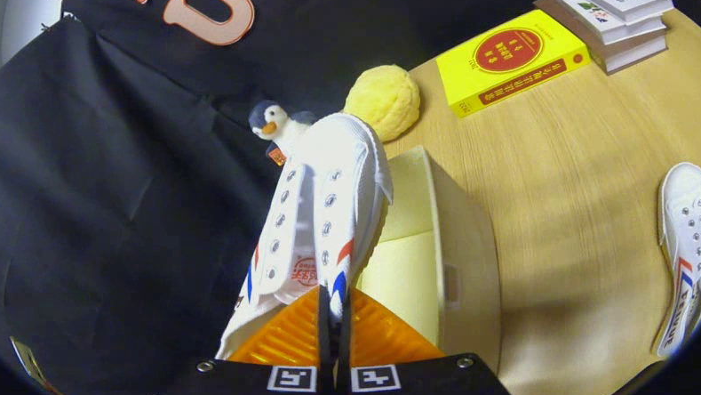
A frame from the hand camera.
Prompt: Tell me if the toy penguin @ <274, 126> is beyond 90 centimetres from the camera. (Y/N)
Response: N.

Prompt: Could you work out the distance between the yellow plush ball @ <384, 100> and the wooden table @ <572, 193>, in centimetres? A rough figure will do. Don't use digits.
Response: Thirty-five centimetres.

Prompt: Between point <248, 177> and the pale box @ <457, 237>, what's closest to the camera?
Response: The pale box @ <457, 237>.

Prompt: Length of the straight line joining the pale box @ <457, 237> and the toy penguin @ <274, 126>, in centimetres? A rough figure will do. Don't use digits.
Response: Fifty-five centimetres.

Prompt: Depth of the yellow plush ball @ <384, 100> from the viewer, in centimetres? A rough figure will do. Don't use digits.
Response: Forty-eight centimetres.

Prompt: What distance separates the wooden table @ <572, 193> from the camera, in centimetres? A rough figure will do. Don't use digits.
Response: Twenty-seven centimetres.

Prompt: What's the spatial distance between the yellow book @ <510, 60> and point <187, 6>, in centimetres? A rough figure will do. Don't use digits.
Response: Eighty-nine centimetres.

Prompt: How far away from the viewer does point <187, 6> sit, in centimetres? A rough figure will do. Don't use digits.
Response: Sixty centimetres.

